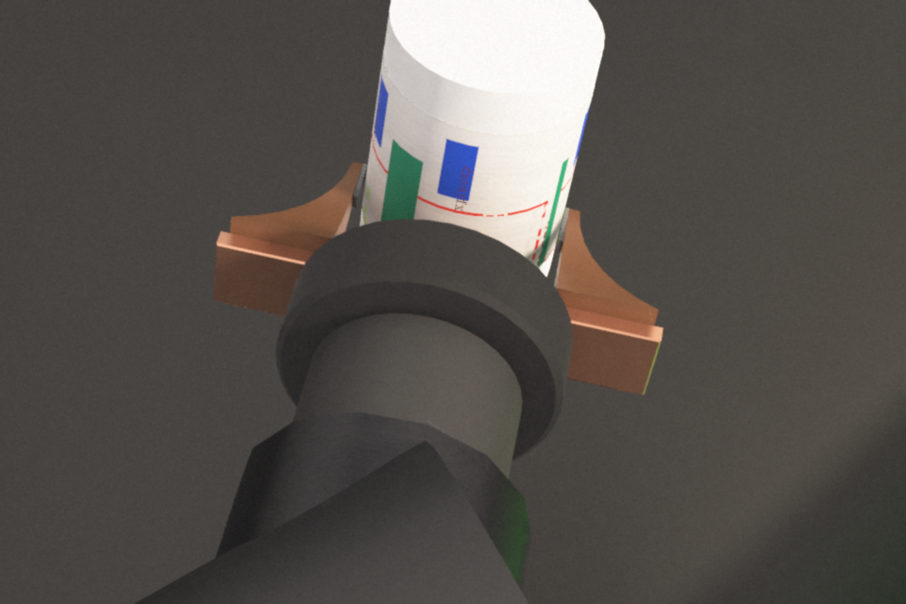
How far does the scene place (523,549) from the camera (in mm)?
477

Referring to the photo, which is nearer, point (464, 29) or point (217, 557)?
point (217, 557)

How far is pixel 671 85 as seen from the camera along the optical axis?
91.7 centimetres

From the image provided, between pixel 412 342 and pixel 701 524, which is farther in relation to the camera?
pixel 701 524

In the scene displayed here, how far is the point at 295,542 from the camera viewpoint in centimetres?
42.5

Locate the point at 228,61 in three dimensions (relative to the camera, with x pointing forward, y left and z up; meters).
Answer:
(0.924, 0.111, 0.119)

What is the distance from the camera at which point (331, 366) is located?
1.635 feet

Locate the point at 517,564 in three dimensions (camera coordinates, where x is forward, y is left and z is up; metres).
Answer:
(0.470, -0.016, -0.066)

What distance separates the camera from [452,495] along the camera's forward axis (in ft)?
1.36

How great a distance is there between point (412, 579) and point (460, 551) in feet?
0.04

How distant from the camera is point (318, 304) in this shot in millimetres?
510

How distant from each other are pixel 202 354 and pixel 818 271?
29.7cm

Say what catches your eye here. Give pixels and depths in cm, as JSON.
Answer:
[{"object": "bottle", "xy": [483, 116], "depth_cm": 52.4}]

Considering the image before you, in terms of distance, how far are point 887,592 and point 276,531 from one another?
49.5 centimetres

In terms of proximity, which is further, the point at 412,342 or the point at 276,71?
the point at 276,71

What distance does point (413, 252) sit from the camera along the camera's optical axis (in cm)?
50.4

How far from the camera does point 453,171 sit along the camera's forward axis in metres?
0.54

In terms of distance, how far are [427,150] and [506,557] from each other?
133 millimetres
